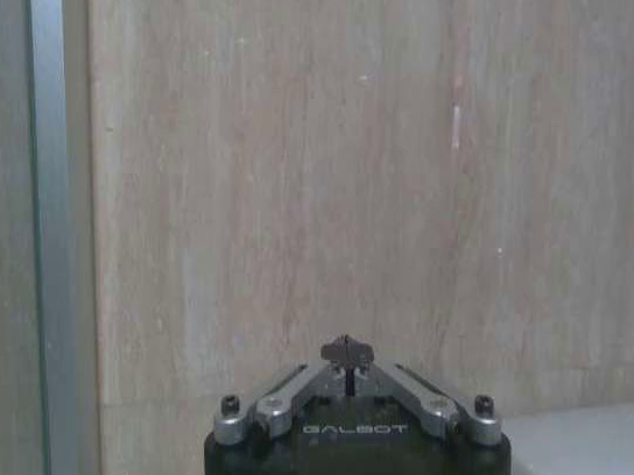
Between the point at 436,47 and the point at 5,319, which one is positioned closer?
the point at 5,319

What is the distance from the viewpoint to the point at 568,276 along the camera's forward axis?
45.8cm

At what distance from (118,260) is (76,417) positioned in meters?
0.109

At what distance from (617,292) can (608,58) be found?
22.4cm

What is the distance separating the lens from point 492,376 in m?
0.447

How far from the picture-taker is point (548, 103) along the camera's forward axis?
431mm

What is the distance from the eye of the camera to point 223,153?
0.377 meters

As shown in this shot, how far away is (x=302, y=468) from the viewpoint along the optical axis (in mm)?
110

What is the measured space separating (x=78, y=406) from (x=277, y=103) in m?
0.279

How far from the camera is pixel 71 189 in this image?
333mm

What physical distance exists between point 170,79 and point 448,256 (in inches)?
12.68

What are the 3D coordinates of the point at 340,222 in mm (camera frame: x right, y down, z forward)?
(25, -11, 398)

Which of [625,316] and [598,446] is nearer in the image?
[598,446]

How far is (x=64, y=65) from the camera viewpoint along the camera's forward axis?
0.320 meters

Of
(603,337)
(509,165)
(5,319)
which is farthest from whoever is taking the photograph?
(603,337)

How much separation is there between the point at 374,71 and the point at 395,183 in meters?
0.091

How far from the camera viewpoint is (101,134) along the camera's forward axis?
1.187 feet

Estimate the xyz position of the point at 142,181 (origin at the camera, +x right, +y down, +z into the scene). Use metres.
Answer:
(-0.166, -0.041, 0.367)

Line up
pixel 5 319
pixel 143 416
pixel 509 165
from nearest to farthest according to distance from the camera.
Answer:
pixel 5 319
pixel 143 416
pixel 509 165

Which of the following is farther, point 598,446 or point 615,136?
point 615,136

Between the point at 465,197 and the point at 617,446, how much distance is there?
0.228 m

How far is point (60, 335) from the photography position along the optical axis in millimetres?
333

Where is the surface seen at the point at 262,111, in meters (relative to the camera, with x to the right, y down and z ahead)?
(-0.054, -0.095, 0.381)
